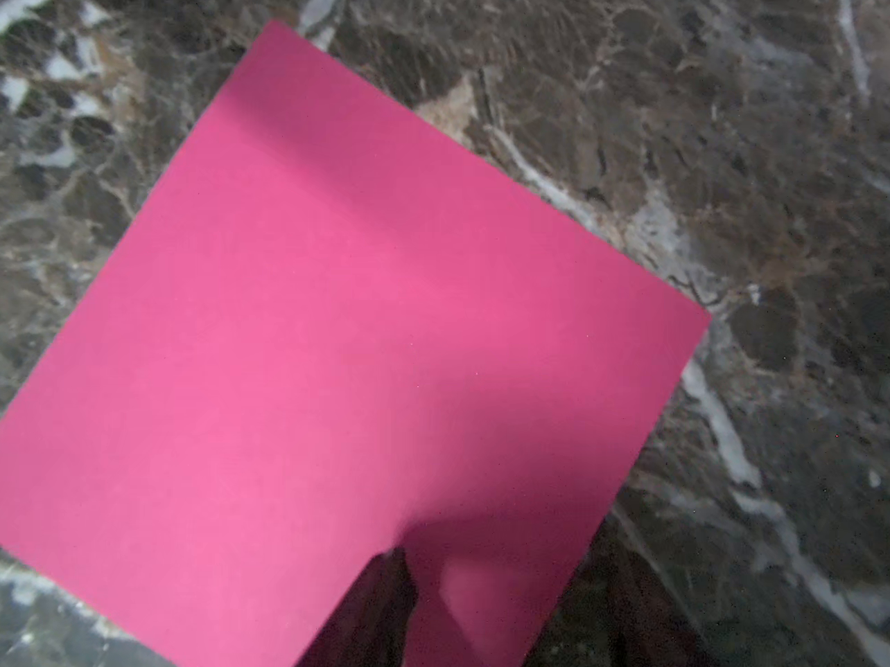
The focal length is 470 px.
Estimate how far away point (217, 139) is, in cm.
10.5
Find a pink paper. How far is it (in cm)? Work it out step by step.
Pixel: (357, 357)
Opposite edges: (107, 264), (570, 574)
Span in pixels = sqrt((570 - 107)**2 + (574 - 264)**2) = 557 px
True span ~ 11.9 cm
Distance = focal length * true span / span in pixels = 470 * 11.9 / 557 = 10.0 cm
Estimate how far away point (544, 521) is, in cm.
10.1
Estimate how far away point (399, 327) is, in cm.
10.3
